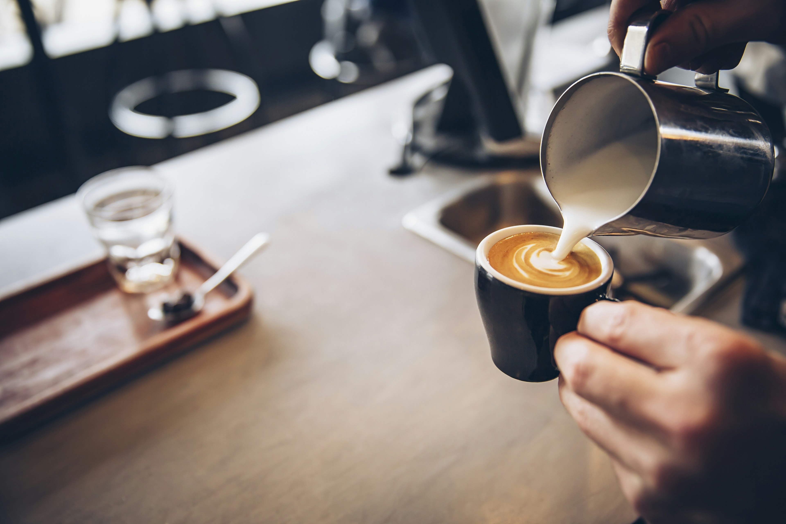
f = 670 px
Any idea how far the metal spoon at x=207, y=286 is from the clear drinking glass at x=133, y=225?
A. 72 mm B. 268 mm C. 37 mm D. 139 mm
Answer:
A.
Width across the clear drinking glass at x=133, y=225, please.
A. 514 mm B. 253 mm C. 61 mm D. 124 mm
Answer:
C.
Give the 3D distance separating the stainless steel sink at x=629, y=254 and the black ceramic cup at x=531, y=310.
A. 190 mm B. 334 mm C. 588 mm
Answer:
B.
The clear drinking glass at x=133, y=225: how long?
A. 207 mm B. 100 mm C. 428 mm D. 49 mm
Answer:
B.
